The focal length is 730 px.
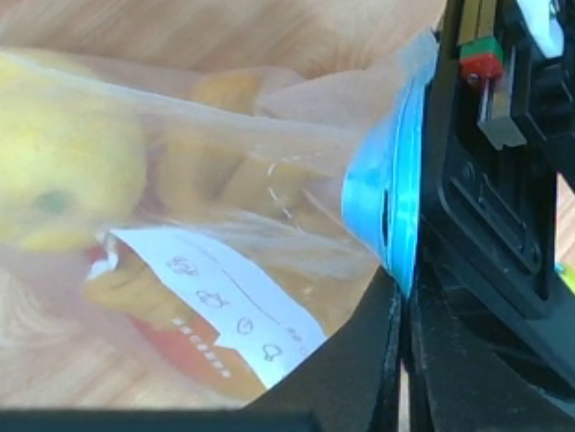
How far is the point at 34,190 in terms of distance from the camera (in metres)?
0.289

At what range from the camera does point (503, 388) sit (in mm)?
82

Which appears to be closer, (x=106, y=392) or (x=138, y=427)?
(x=138, y=427)

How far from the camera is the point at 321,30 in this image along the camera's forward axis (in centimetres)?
31.2

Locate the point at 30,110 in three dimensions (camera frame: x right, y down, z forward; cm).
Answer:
(-9.5, -4.0, 28.9)

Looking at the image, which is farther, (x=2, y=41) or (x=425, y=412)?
(x=2, y=41)

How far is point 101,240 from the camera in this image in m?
0.294

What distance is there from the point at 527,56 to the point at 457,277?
4.4cm

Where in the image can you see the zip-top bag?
(306, 127)

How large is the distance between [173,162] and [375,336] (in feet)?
0.666

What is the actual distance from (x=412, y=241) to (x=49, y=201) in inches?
7.83

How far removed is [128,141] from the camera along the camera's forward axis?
0.294m

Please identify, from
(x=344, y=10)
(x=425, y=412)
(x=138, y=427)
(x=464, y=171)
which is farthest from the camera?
(x=344, y=10)

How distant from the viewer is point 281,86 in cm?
30.0

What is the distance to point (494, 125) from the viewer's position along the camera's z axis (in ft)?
0.428

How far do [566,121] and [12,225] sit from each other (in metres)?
0.225

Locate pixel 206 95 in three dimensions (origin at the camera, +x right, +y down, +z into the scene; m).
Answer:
(-0.031, -0.048, 0.295)

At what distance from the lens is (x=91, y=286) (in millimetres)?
299
